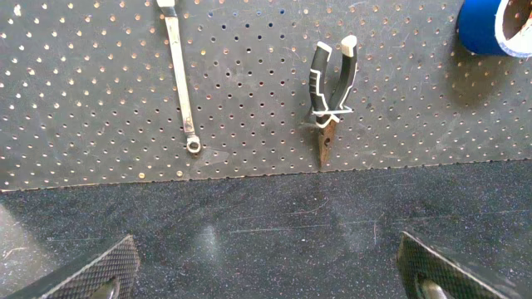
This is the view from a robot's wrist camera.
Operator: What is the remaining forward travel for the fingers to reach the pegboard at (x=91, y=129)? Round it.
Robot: 0.23 meters
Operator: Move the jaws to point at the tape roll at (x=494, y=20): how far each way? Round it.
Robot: 0.22 meters to the right, 0.07 meters up
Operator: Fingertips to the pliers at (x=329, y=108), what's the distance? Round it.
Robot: 0.25 meters
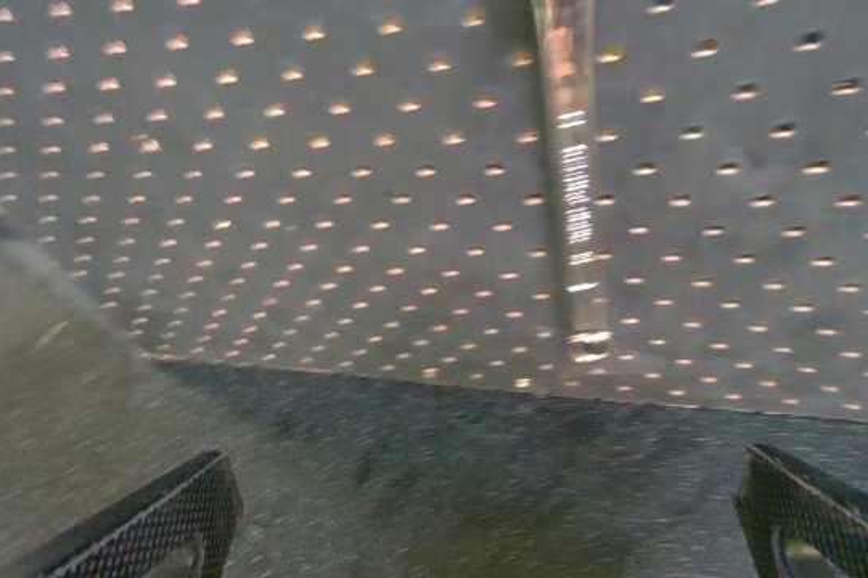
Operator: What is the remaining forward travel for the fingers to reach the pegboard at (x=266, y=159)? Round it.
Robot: 0.13 meters
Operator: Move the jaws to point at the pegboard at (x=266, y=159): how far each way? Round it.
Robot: 0.09 meters to the left, 0.03 meters up
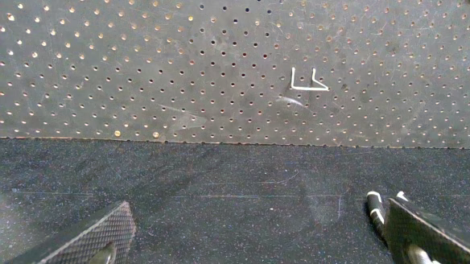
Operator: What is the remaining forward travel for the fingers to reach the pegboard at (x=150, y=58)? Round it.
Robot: 0.24 meters
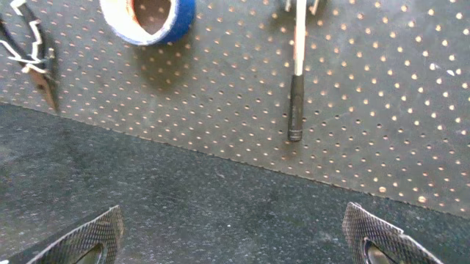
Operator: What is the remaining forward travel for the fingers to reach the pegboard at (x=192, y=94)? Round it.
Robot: 0.25 meters
